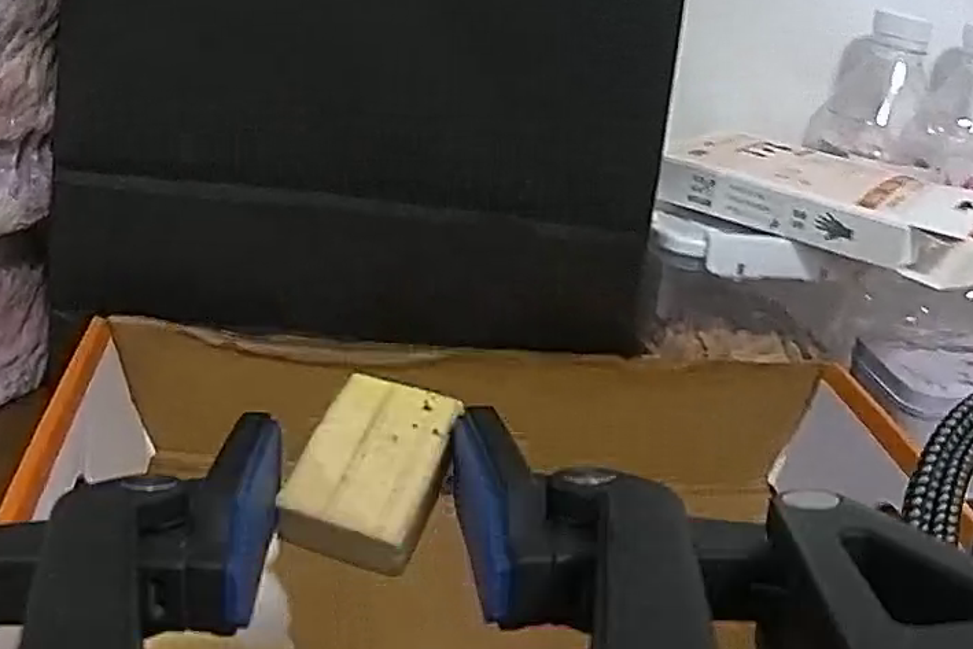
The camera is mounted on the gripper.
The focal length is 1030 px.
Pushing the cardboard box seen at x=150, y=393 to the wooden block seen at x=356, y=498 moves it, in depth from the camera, closer
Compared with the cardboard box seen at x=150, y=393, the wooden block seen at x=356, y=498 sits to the right in the photo.
